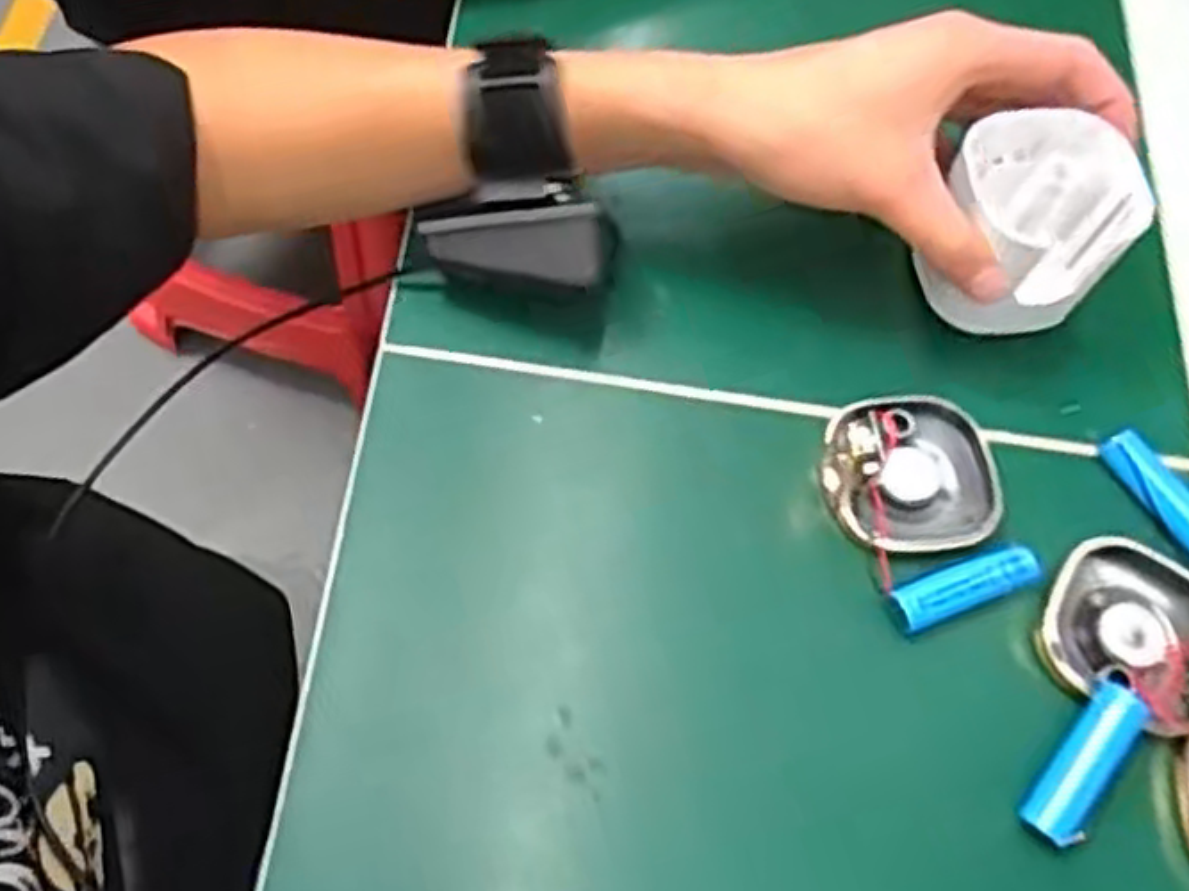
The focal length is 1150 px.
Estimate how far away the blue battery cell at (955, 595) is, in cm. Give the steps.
Opposite edges: (893, 616), (1035, 555)
Actual size: about 5.1 cm
Apparent size = sqrt((1035 - 893)^2 + (616 - 555)^2) = 155 px
Distance = focal length * actual size / apparent size = 1150 * 5.1 / 155 = 37.8 cm
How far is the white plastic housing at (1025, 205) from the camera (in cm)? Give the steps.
Opposite edges: (913, 257), (1124, 255)
Actual size: about 7.3 cm
Apparent size = sqrt((1124 - 913)^2 + (257 - 255)^2) = 211 px
Distance = focal length * actual size / apparent size = 1150 * 7.3 / 211 = 39.8 cm
